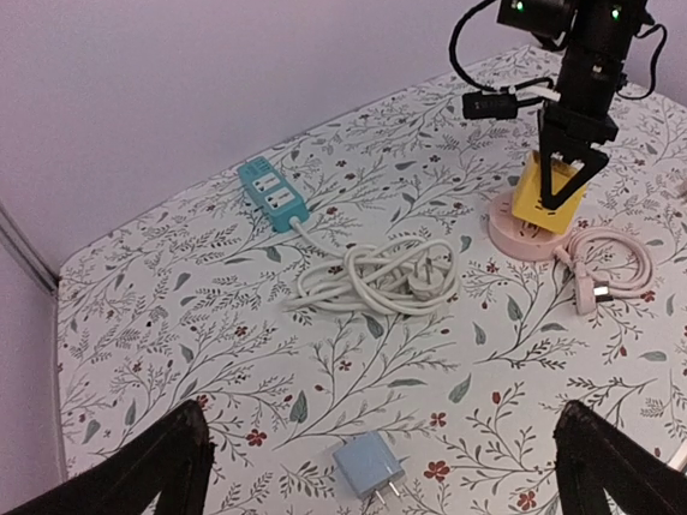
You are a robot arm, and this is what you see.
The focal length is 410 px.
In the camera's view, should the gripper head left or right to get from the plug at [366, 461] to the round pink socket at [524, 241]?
right
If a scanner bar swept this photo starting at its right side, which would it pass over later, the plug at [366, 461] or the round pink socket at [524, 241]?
the plug
